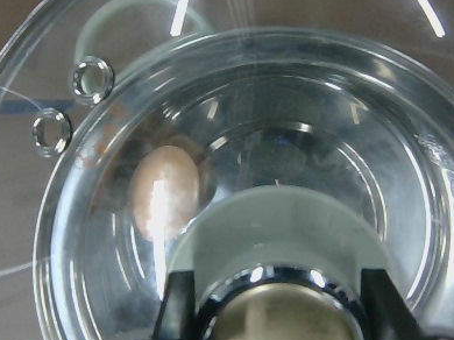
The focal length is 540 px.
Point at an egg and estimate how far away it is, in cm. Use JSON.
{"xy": [165, 181], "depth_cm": 28.5}
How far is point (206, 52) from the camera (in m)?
0.250
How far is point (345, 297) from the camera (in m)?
0.132
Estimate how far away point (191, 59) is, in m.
0.252
